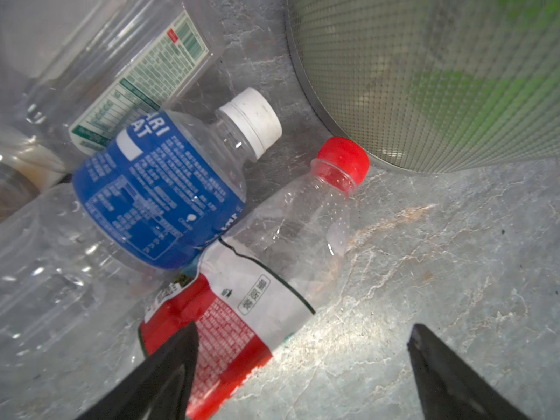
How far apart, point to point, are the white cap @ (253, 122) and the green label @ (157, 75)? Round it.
5 cm.

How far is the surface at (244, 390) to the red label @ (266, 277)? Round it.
11 cm.

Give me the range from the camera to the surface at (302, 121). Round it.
17 cm.

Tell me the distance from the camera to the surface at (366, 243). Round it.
18 cm.

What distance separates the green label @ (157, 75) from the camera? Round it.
12 cm.

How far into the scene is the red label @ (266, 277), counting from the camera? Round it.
11 cm.

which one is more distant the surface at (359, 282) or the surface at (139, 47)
The surface at (359, 282).

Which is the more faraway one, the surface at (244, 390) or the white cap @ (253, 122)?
The surface at (244, 390).

